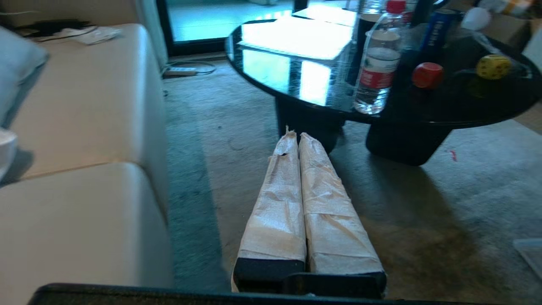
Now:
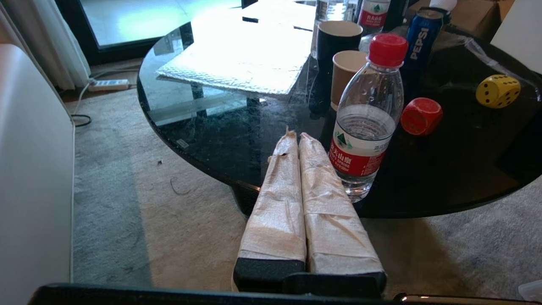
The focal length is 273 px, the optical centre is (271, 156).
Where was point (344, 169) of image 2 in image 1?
[367, 84]
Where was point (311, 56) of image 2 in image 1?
[351, 42]
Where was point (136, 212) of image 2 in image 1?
[201, 157]
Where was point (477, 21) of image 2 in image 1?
[509, 36]
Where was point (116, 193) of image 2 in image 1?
[187, 144]
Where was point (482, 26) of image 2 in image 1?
[514, 41]
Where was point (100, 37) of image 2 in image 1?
[175, 36]
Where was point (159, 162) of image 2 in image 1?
[219, 127]
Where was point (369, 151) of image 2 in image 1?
[383, 68]
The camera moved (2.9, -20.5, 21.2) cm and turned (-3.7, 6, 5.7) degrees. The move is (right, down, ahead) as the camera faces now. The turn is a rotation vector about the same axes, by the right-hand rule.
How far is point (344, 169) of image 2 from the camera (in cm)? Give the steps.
Same point in image 1: (367, 84)
Lens distortion: small
Corrected for the turn = (367, 84) rotated by (3.7, -6, -5.7) degrees = (329, 59)
Shift in y = 59 - 169 = -110 px
Pixels from centre = 59 - 156 = -97 px
Depth = (focal length × move down - pixels from centre × move ahead) / shift = (273 × (-20.5) - (-97) × 21.2) / (-110) = (-5596.5 - (-2056.4)) / (-110) = -3540.1 / (-110) = 32.2 cm
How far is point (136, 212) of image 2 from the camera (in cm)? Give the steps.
Same point in image 1: (201, 157)
Lens distortion: small
Corrected for the turn = (201, 157) rotated by (3.7, -6, -5.7) degrees = (169, 148)
Shift in y = 148 - 212 = -64 px
Pixels from centre = 148 - 156 = -8 px
Depth = (focal length × move down - pixels from centre × move ahead) / shift = (273 × (-20.5) - (-8) × 21.2) / (-64) = (-5596.5 - (-169.6)) / (-64) = -5426.9 / (-64) = 84.8 cm
